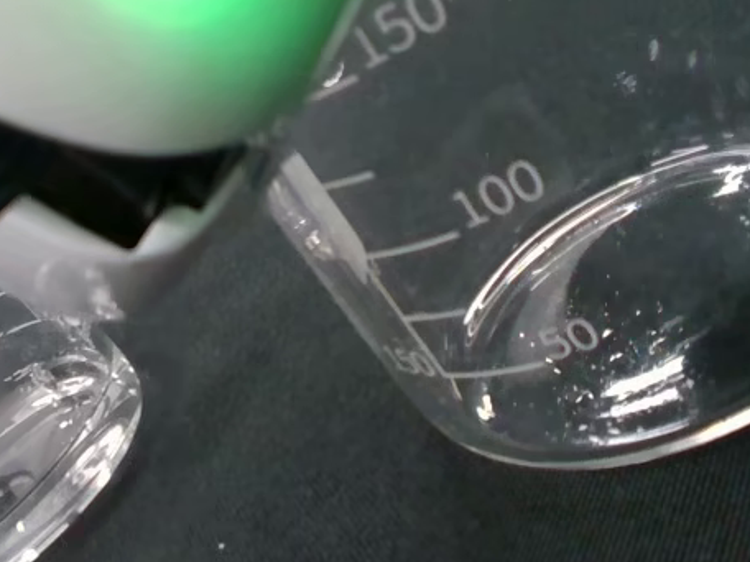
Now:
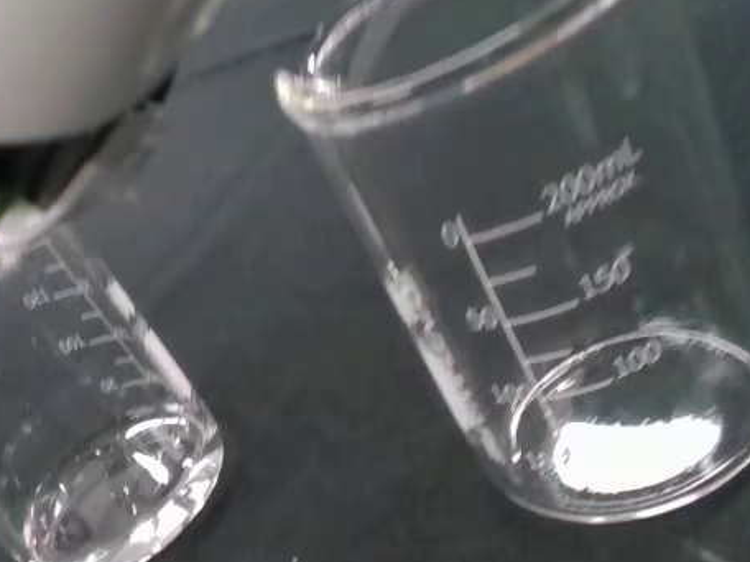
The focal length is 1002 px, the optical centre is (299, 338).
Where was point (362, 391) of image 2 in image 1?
[327, 304]
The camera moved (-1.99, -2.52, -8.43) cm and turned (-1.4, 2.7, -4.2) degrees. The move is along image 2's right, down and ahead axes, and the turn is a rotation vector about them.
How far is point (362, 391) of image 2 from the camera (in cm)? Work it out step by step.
Match in image 1: (327, 304)
Lens distortion: small
With the camera's turn undone = (327, 304) rotated by (1.4, -2.7, 4.2) degrees = (283, 280)
Shift in y = 280 - 391 = -111 px
Pixels from centre = 280 - 338 = -58 px
Depth = (focal length × move down - pixels from centre × move ahead) / shift = (1002 × (-2.52) - (-58) × (-8.43)) / (-111) = (-2525.04 - 488.94) / (-111) = -3013.98 / (-111) = 27.2 cm
